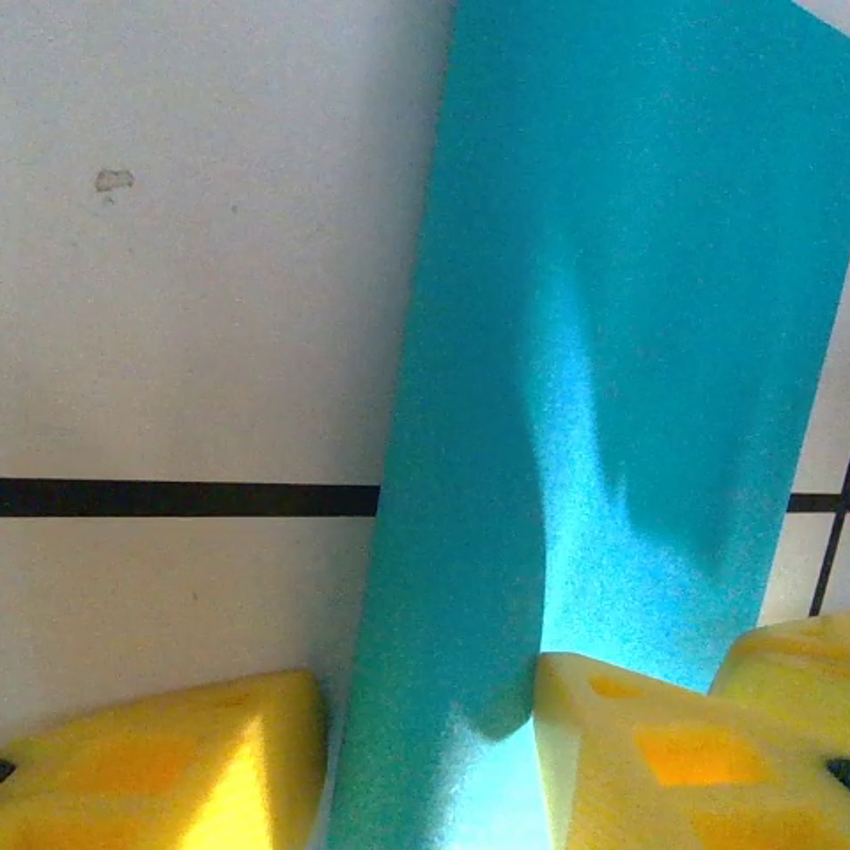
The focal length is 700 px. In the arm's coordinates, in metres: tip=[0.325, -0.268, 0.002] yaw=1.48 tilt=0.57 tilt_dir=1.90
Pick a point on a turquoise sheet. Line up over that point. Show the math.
Turquoise sheet: pixel (650, 169)
Spot straight below the gripper: (412, 684)
Offset right in the picture ≈ 0.031 m
Offset up in the picture ≈ 0.066 m
Picture right, in the arm's axes = (cos(yaw), sin(yaw)) = (cos(1.48), sin(1.48)) = (0.091, 0.996)
Picture up, in the arm's axes = (-sin(yaw), cos(yaw)) = (-0.996, 0.091)
Move = offset right · picture right + offset up · picture up = 0.031 · (0.091, 0.996) + 0.066 · (-0.996, 0.091) = (-0.063, 0.037) m
New position = tip + move = (0.325, -0.268) + (-0.063, 0.037) = (0.262, -0.231) m
Distance to move = √((-0.063)² + 0.037²) = 0.073 m
Lined up already (within 0.02 m)? 0.073 ≥ 0.02, so no
